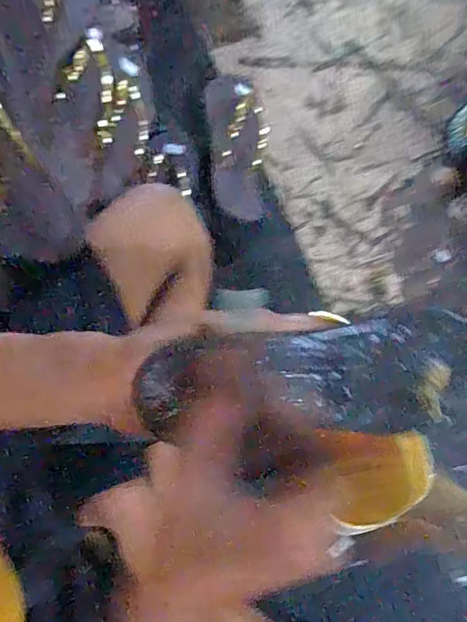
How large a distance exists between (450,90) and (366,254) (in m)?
0.31

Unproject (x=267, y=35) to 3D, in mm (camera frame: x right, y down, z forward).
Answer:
(62, -408, 830)

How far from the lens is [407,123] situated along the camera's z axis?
73.4cm

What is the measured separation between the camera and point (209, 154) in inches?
27.38

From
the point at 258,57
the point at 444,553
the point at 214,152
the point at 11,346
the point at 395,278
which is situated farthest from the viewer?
the point at 258,57

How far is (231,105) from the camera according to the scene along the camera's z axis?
0.71 m

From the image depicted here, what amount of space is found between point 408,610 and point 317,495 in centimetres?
18.3

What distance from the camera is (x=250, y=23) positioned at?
0.84 metres

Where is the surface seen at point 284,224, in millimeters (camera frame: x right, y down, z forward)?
(75, -111, 686)

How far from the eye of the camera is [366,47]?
0.81 metres

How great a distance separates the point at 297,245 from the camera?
67.1 cm

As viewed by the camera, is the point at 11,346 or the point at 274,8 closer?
the point at 11,346

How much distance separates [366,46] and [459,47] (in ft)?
0.48

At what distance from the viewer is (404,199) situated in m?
0.69

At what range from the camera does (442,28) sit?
31.96 inches

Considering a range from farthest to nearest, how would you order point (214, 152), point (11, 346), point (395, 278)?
point (214, 152), point (395, 278), point (11, 346)

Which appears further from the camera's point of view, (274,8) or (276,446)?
(274,8)

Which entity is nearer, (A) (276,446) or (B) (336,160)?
(A) (276,446)

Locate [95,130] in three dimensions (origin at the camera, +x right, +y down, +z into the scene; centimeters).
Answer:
(-14.7, -19.1, 60.9)

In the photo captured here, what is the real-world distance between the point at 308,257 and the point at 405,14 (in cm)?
45.6

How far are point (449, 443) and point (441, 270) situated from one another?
236 millimetres

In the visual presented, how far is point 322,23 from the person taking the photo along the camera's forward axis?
0.83 metres

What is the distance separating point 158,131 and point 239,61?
232 millimetres
